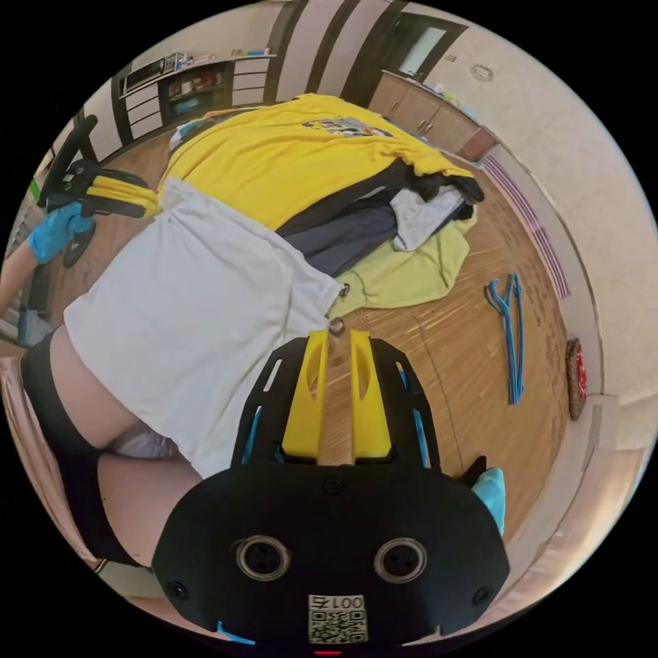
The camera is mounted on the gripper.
Query: How much distance separates the camera from the spot at pixel <174, 413>?
a) 7.0 in
b) 4.2 in
Result: a
Query: How much distance separates the camera from the spot at pixel <408, 428>?
a) 1.6 in
b) 2.5 in
Result: b
Query: How much distance separates the camera from the spot at pixel <225, 408>?
a) 7.6 in
b) 18.4 in
c) 4.9 in
d) 11.9 in
Result: a
Query: How much distance separates the camera from the spot at pixel <237, 381>?
a) 7.8 in
b) 16.9 in
Result: a
Query: How much distance separates the camera from the spot at pixel <340, 231>?
a) 10.5 in
b) 6.1 in
c) 3.5 in
Result: a
Query: How much distance separates the camera from the spot at pixel <287, 173>?
a) 5.1 in
b) 1.5 in
c) 2.8 in
d) 9.4 in
Result: d
